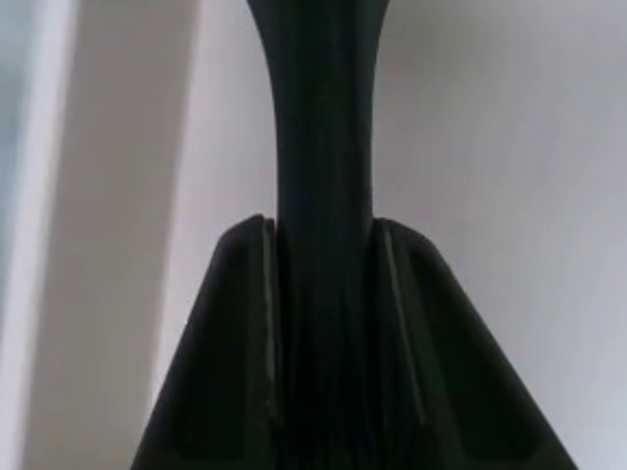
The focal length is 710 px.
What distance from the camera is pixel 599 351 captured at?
40.1 centimetres

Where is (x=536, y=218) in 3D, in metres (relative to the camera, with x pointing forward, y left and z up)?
(0.413, -0.124, 0.009)

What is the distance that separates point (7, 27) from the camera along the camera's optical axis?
1.575ft

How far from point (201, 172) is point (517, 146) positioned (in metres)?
0.188

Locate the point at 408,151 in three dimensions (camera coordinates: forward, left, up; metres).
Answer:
(0.428, -0.054, 0.049)

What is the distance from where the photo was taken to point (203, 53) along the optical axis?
0.451 meters

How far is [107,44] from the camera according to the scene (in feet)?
1.134

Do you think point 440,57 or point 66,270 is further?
point 440,57

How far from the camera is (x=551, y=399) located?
402 millimetres

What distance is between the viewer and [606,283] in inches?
15.88

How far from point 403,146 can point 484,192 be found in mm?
53

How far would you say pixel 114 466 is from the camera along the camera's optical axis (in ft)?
1.312

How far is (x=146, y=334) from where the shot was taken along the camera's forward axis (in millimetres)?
428

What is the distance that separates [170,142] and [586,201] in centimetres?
24.3

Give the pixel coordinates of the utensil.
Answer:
[318,133]

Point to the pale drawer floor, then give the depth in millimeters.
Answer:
[558, 196], 412 millimeters

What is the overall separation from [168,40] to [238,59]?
0.050 metres
